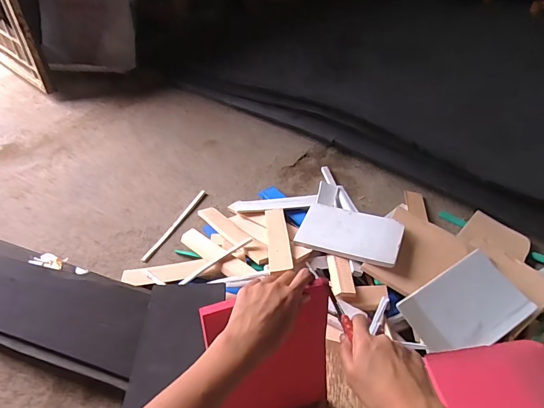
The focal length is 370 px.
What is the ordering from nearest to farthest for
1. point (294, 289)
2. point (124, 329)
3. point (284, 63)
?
point (294, 289) → point (124, 329) → point (284, 63)

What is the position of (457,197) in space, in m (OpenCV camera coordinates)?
(0.529, -0.018, 1.068)

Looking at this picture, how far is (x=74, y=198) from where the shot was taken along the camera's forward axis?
3.551 ft

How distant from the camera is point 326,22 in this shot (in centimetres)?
172.3

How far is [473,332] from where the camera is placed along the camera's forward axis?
706 millimetres

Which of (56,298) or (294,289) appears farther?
(56,298)

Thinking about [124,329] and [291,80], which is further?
[291,80]

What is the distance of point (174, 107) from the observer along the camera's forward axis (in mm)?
1518

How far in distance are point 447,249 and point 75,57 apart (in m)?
1.819

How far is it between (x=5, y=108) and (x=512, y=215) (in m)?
1.835

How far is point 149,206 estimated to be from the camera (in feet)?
3.472

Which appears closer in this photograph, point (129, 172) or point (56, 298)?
point (56, 298)

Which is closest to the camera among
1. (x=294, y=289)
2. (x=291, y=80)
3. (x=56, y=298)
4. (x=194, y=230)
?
(x=294, y=289)

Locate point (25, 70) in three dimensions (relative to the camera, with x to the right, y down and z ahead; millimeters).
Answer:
(-1091, -589, 1654)

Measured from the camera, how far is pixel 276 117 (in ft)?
4.614

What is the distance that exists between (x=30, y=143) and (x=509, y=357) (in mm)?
1493

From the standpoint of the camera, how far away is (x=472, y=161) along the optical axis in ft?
3.573

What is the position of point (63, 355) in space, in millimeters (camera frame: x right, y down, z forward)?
(-390, 283, 700)

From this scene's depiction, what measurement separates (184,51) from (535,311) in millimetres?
1823

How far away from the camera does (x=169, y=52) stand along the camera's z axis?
6.268ft

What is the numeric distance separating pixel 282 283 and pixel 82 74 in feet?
5.308

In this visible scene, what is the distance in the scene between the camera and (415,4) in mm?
1657

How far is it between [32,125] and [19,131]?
0.051 metres
